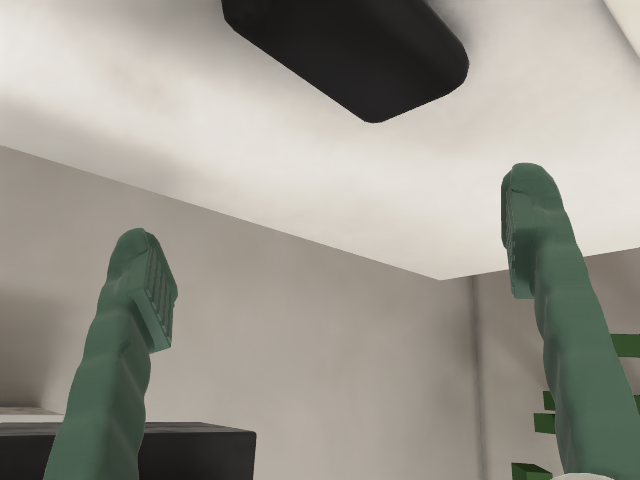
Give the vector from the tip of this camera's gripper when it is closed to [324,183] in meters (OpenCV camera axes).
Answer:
(0.000, -0.041, 0.177)

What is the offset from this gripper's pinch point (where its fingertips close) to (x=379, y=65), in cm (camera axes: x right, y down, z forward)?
(2.0, -6.8, 1.0)

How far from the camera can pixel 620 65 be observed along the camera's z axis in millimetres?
216

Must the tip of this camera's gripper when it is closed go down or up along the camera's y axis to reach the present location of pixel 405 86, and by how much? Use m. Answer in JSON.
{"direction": "up", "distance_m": 0.063}

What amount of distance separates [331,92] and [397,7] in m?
0.050

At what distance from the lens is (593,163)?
1.001 feet

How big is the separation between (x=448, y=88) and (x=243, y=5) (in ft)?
0.299

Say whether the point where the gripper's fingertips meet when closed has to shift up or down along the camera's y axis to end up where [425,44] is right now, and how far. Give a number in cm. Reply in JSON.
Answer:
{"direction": "up", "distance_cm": 7.3}

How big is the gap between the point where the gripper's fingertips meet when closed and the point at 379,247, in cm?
33.1

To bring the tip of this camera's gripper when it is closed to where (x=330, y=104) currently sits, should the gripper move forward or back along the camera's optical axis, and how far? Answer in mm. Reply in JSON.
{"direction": "forward", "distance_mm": 80}

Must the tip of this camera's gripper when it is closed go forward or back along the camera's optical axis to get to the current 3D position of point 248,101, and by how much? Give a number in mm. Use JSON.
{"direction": "forward", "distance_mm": 80}

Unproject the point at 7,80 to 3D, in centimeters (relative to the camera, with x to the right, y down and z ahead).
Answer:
(-16.7, -8.5, 24.9)

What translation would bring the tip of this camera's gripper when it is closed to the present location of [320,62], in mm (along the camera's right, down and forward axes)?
(-3, -69, 10)

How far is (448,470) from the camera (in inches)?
58.73

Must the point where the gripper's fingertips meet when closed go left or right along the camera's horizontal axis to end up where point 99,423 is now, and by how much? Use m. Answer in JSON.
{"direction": "left", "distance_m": 0.050}

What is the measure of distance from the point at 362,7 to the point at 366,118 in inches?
2.70

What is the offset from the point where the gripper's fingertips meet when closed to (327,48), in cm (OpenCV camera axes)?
(0.0, -7.1, 0.2)

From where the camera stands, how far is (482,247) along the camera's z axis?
485mm

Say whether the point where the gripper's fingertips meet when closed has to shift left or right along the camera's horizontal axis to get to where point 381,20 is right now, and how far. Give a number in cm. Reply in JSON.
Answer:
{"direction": "right", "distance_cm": 1.8}

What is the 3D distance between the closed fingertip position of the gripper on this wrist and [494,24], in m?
0.114
